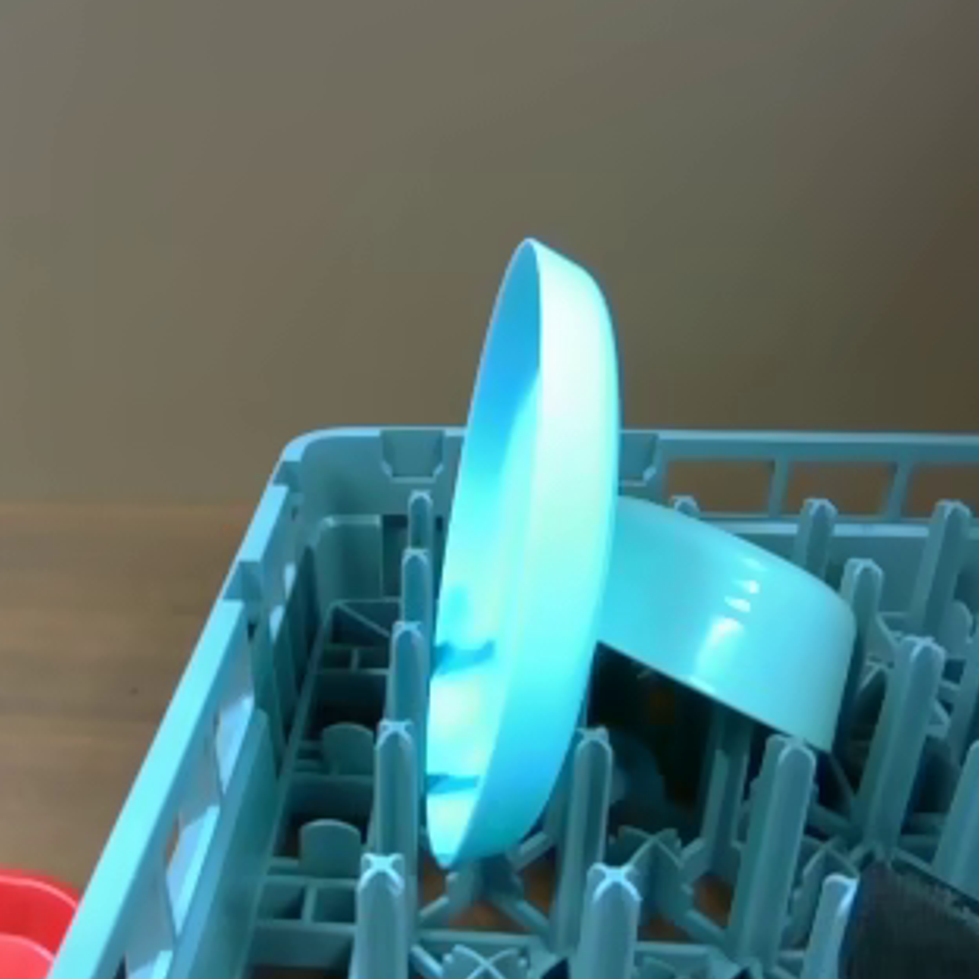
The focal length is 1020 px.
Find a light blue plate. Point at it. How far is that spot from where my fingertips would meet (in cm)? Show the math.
Where the fingertips would meet: pixel (361, 907), depth ≈ 9.5 cm
Light blue plate: pixel (538, 469), depth ≈ 22.6 cm
Forward = object depth - fingertip depth = 22.6 - 9.5 = 13.1 cm
Right of the fingertips ≈ 3.9 cm
Down from the fingertips ≈ -4.9 cm
Total distance = √(forward² + right² + down²) = √(13.1² + 3.9² + (-4.9)²) = 14.5 cm
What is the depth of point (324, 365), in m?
0.605
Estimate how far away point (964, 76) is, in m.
0.502
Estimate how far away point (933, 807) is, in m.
0.359
